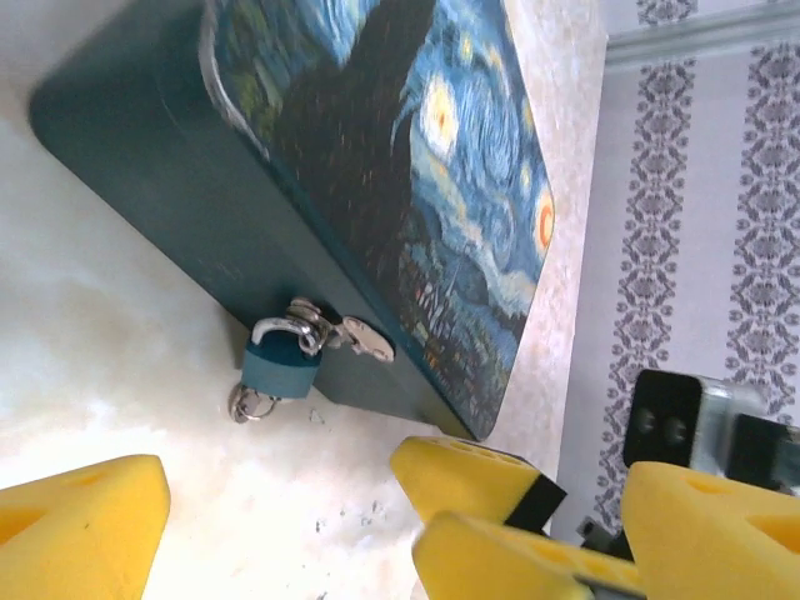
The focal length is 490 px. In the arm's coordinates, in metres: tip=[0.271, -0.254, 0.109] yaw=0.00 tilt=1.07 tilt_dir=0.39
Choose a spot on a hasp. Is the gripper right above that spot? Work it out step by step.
Hasp: pixel (359, 335)
Going straight down, the gripper lands at: (111, 400)
Offset right in the image ≈ 0.035 m
Offset up in the image ≈ 0.020 m
Image right, in the arm's axes = (cos(yaw), sin(yaw)) = (cos(0.00), sin(0.00)) = (1.000, 0.000)
Image up, in the arm's axes = (-sin(yaw), cos(yaw)) = (0.000, 1.000)
Move = offset right · image right + offset up · image up = 0.035 · (1.000, 0.000) + 0.020 · (0.000, 1.000) = (0.035, 0.020) m
Target = tip + move = (0.271, -0.254) + (0.035, 0.020) = (0.306, -0.234) m
Distance to move = √(0.035² + 0.020²) = 0.040 m
Lined up (within 0.02 m)? 0.040 ≥ 0.02, so no
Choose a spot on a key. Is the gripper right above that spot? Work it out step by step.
Key: pixel (250, 403)
Going straight down, the gripper lands at: (111, 400)
Offset right in the image ≈ 0.050 m
Offset up in the image ≈ -0.014 m
Image right, in the arm's axes = (cos(yaw), sin(yaw)) = (cos(0.00), sin(0.00)) = (1.000, 0.000)
Image up, in the arm's axes = (-sin(yaw), cos(yaw)) = (0.000, 1.000)
Move = offset right · image right + offset up · image up = 0.050 · (1.000, 0.000) + (-0.014) · (0.000, 1.000) = (0.050, -0.014) m
Target = tip + move = (0.271, -0.254) + (0.050, -0.014) = (0.321, -0.268) m
Distance to move = √(0.050² + (-0.014)²) = 0.052 m
Lined up (within 0.02 m)? 0.052 ≥ 0.02, so no
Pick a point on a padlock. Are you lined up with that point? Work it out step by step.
Padlock: pixel (281, 366)
Going straight down, the gripper lands at: (111, 400)
Offset right in the image ≈ 0.038 m
Offset up in the image ≈ 0.007 m
Image right, in the arm's axes = (cos(yaw), sin(yaw)) = (cos(0.00), sin(0.00)) = (1.000, 0.000)
Image up, in the arm's axes = (-sin(yaw), cos(yaw)) = (0.000, 1.000)
Move = offset right · image right + offset up · image up = 0.038 · (1.000, 0.000) + 0.007 · (0.000, 1.000) = (0.038, 0.007) m
Target = tip + move = (0.271, -0.254) + (0.038, 0.007) = (0.309, -0.247) m
Distance to move = √(0.038² + 0.007²) = 0.039 m
Lined up (within 0.02 m)? 0.039 ≥ 0.02, so no
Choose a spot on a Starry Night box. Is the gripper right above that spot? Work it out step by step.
Starry Night box: pixel (413, 163)
Going straight down, the gripper lands at: (111, 400)
Offset right in the image ≈ 0.042 m
Offset up in the image ≈ 0.067 m
Image right, in the arm's axes = (cos(yaw), sin(yaw)) = (cos(0.00), sin(0.00)) = (1.000, 0.000)
Image up, in the arm's axes = (-sin(yaw), cos(yaw)) = (0.000, 1.000)
Move = offset right · image right + offset up · image up = 0.042 · (1.000, 0.000) + 0.067 · (0.000, 1.000) = (0.042, 0.067) m
Target = tip + move = (0.271, -0.254) + (0.042, 0.067) = (0.313, -0.187) m
Distance to move = √(0.042² + 0.067²) = 0.079 m
Lined up (within 0.02 m)? 0.079 ≥ 0.02, so no
